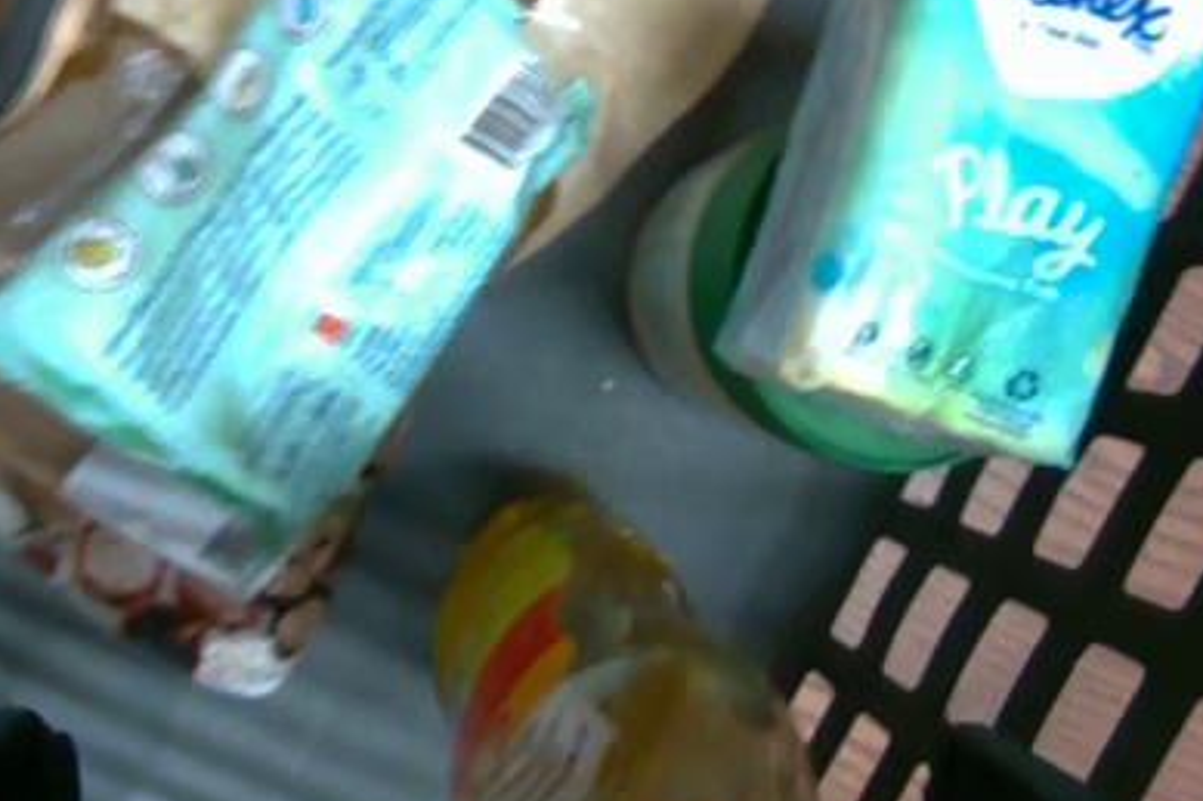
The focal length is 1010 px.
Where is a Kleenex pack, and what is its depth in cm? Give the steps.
Position in the image: (1028, 35)
Edge pixels: (802, 97), (1151, 231)
Size in pixels = √((1151 - 802)² + (231 - 97)²) = 374 px
Actual size ≈ 5.3 cm
Depth = focal length · actual size / size in pixels = 1010 · 5.3 / 374 = 14.3 cm
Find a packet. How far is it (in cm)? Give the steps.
Position in the image: (224, 320)
Edge pixels: (171, 118), (443, 343)
Size in pixels = √((443 - 171)² + (343 - 118)²) = 353 px
Actual size ≈ 6.5 cm
Depth = focal length · actual size / size in pixels = 1010 · 6.5 / 353 = 18.6 cm
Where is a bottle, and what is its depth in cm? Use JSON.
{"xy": [635, 799], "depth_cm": 11.7}
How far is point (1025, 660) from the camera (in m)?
0.185
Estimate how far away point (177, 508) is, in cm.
21.0
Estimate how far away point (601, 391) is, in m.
0.251
